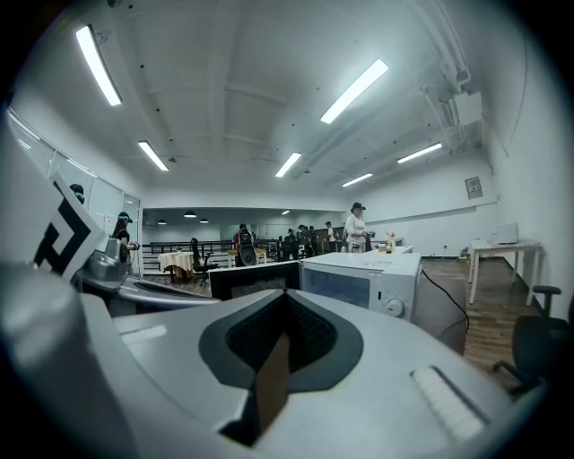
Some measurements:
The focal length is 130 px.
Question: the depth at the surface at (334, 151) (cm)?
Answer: 372.7 centimeters

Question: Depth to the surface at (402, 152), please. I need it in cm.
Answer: 321.1 centimeters

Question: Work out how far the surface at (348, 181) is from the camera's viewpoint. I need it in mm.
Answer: 5086 millimeters

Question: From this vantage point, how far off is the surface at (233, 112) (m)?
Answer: 2.387 meters

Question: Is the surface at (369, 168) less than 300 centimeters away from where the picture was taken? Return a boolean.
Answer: False

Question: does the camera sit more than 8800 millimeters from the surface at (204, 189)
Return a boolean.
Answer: False

